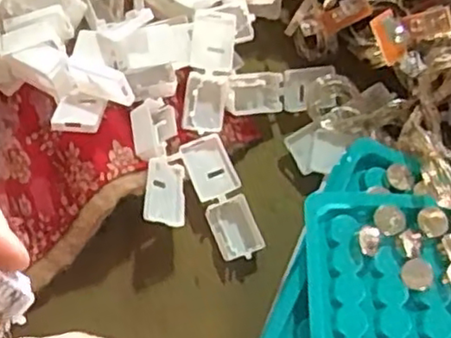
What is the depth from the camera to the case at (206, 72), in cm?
29.7
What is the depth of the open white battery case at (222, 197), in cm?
29.1
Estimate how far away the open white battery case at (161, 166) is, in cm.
28.1
